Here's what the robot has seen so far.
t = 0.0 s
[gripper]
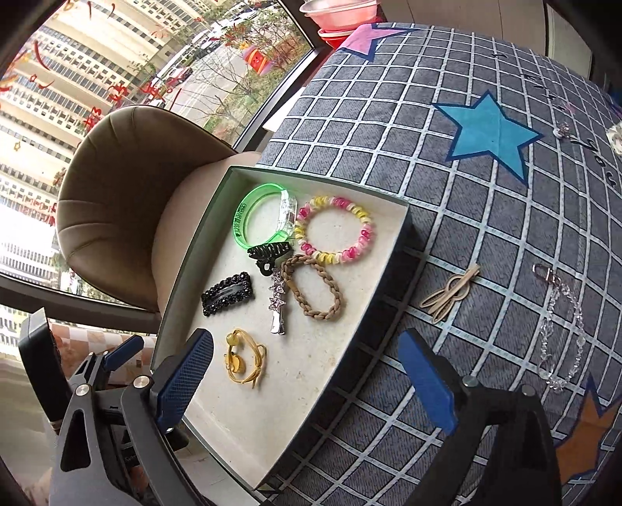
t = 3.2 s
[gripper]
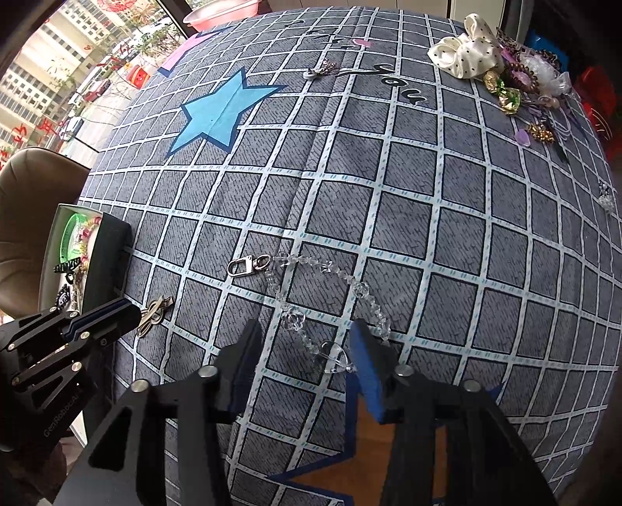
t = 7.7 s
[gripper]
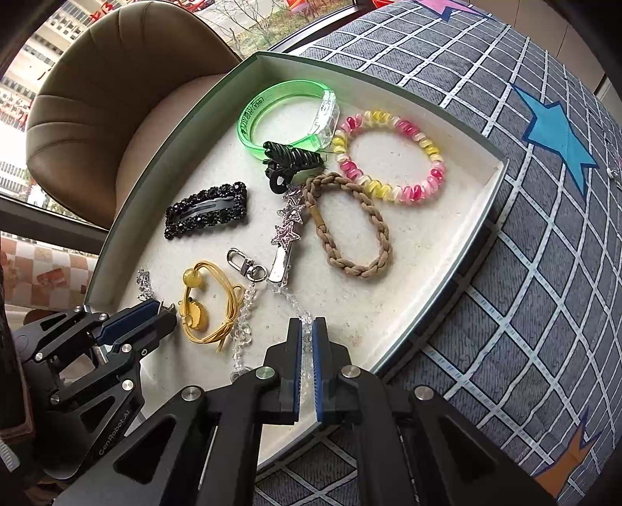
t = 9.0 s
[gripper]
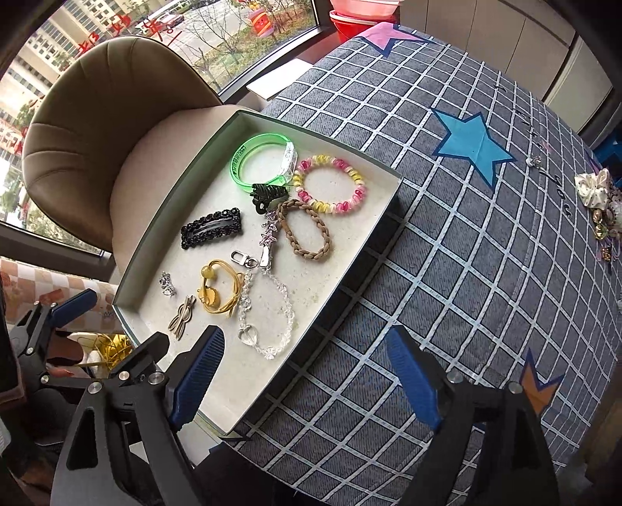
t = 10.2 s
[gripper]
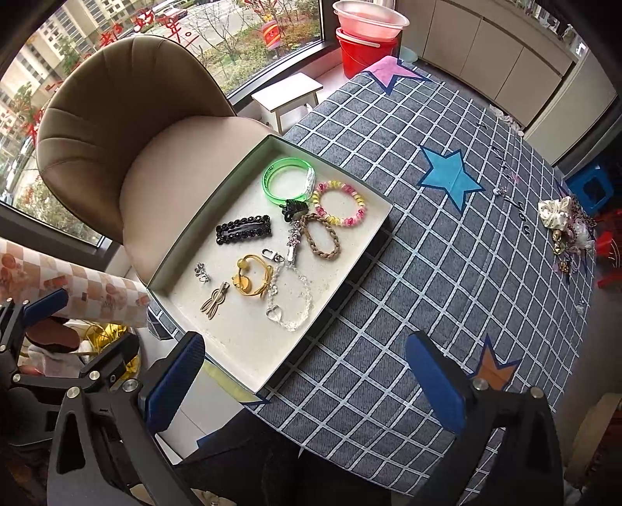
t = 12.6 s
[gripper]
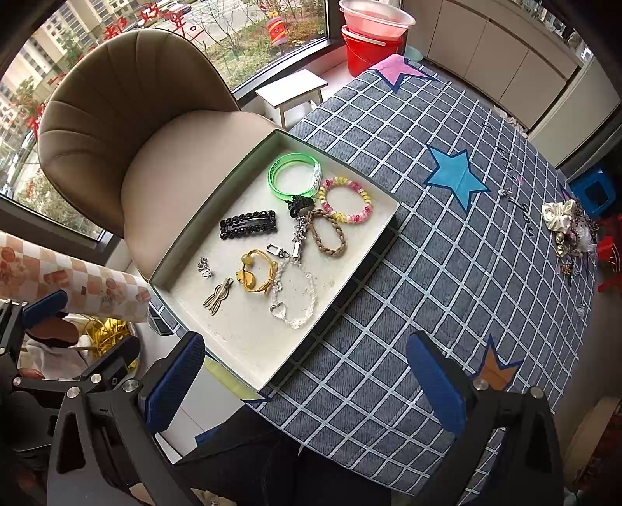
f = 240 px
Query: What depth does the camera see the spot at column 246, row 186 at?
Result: 33.0 cm
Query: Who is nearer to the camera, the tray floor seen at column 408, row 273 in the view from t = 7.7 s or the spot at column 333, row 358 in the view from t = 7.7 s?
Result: the spot at column 333, row 358 in the view from t = 7.7 s
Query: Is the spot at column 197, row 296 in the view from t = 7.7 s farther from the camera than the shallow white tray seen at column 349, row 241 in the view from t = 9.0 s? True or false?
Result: false
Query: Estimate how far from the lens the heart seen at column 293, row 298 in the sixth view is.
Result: 29.3 cm
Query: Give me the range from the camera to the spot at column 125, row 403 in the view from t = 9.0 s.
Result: 6.0 cm
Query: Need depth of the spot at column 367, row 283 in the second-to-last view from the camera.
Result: 29.6 cm
